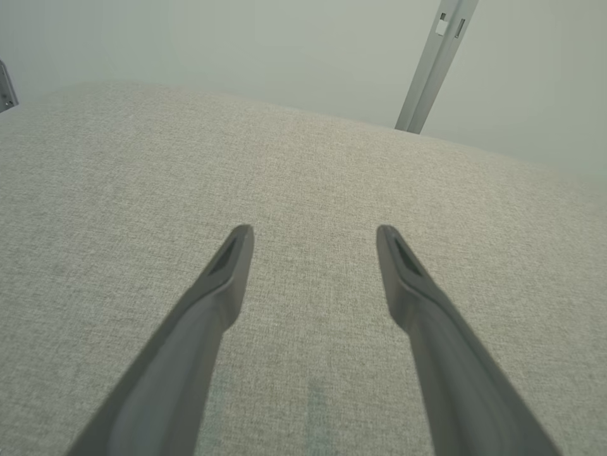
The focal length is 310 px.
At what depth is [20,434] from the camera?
0.406ft

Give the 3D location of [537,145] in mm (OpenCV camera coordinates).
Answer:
(579, -203, 735)

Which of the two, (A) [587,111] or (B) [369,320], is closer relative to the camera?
(B) [369,320]

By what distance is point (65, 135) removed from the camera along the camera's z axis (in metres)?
0.275

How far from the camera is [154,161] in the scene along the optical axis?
0.259 meters

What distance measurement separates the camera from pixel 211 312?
0.076 metres

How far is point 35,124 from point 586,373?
486 millimetres

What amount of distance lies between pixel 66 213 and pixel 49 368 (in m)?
0.106

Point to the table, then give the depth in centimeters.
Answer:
[91,190], 22.4 centimeters

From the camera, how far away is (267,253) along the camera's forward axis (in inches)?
8.15

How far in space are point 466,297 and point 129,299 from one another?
210 mm

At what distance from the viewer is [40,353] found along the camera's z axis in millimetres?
145

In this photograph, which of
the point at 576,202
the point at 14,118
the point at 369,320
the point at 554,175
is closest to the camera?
the point at 369,320

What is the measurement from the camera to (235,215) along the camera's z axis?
0.226 meters

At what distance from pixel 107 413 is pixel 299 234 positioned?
17.5 centimetres

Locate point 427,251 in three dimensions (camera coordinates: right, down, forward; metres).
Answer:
(0.094, 0.017, 0.233)

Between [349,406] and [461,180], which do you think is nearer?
[349,406]

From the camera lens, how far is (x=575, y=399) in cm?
17.1
